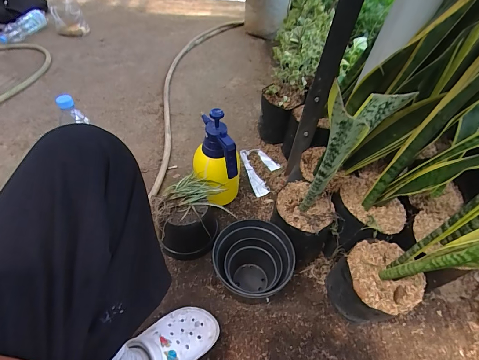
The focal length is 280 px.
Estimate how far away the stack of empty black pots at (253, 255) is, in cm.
67.6
